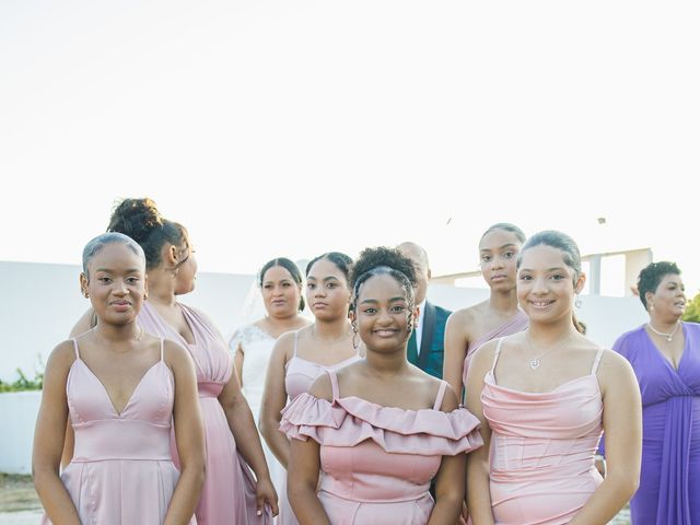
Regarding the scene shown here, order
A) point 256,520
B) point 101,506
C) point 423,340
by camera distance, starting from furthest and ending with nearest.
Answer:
point 423,340
point 256,520
point 101,506

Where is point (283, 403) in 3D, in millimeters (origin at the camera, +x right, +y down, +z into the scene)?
(-372, 791, 4699)

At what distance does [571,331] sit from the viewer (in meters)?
3.54

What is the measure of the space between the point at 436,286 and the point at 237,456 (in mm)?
15379

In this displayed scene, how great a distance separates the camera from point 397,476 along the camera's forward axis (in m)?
3.39

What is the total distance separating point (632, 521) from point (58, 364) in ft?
15.5

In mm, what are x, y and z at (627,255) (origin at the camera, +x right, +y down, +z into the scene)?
(8431, -216, 25391)

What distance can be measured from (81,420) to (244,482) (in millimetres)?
1102

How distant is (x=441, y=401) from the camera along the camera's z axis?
3518mm

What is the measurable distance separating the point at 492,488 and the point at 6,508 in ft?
29.5

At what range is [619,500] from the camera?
326 cm

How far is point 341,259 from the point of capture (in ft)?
16.2

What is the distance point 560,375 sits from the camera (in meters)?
3.39

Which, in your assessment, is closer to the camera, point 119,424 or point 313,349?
point 119,424

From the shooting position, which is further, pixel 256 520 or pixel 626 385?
pixel 256 520

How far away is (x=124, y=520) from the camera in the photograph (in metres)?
3.29

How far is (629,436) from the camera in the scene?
3.28 meters

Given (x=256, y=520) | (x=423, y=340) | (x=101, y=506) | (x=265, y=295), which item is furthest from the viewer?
(x=265, y=295)

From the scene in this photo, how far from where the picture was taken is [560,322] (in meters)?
3.51

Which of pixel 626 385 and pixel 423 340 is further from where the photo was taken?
pixel 423 340

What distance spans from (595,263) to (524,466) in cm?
2207

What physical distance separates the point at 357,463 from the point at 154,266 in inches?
57.9

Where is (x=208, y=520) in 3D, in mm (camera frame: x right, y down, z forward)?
(-663, 1206, 3910)
